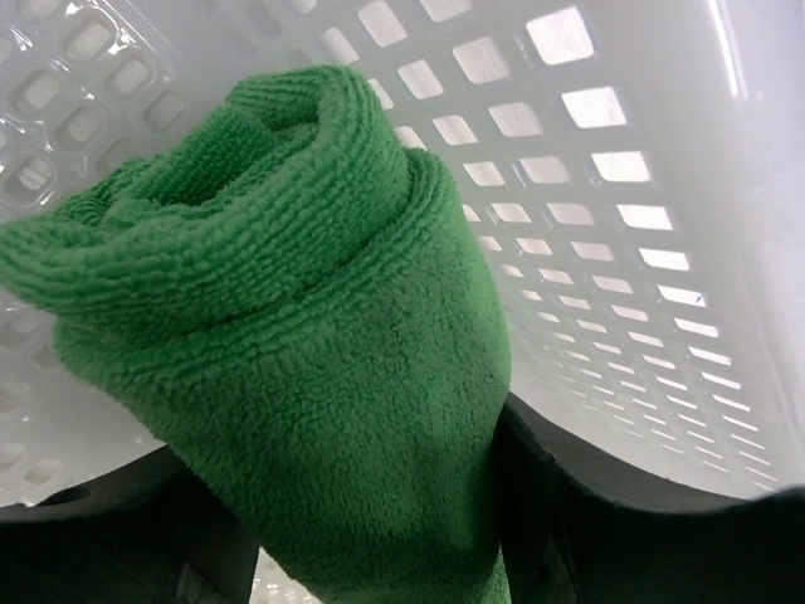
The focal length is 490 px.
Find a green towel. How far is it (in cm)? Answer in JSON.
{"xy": [316, 354], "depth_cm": 6.4}
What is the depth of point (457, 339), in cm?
7.9
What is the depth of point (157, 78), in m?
0.12
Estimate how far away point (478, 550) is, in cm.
10.2
